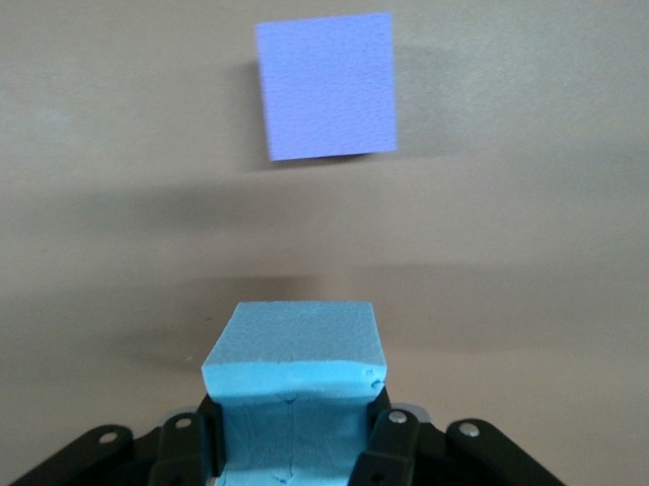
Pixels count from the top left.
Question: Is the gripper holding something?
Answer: Yes, a block.

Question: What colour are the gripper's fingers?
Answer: Black.

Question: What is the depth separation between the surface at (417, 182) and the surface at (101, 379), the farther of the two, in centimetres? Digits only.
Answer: 4.0

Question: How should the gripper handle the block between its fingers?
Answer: Hold it with a gentle, steady grip, as it looks like soft foam that could dent or tear.

